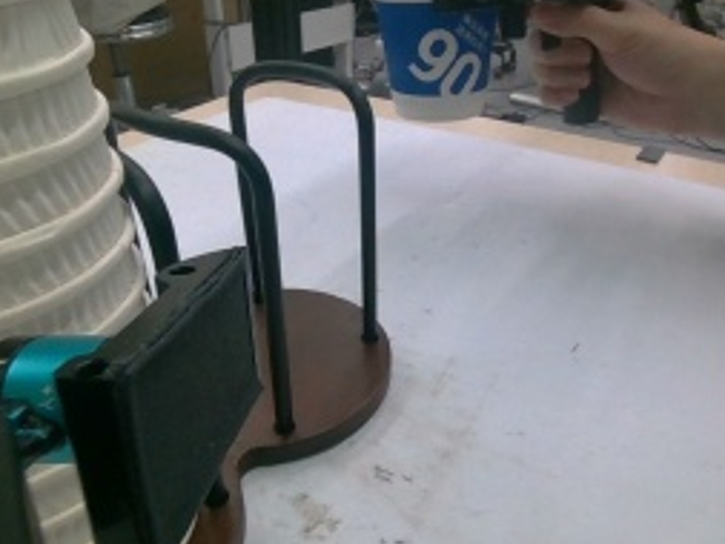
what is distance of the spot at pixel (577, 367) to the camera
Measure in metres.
roughly 0.291 meters
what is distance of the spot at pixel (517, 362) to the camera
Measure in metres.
roughly 0.295 meters
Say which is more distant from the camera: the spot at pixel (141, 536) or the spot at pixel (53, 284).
the spot at pixel (53, 284)
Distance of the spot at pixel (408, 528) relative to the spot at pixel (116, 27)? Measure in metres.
roughly 1.789 meters
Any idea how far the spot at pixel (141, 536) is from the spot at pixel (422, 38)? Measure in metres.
roughly 0.324 meters
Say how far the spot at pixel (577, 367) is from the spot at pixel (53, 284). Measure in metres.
roughly 0.231 meters
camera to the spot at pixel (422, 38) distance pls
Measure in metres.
roughly 0.348 meters
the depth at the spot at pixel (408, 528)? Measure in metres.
roughly 0.221 meters
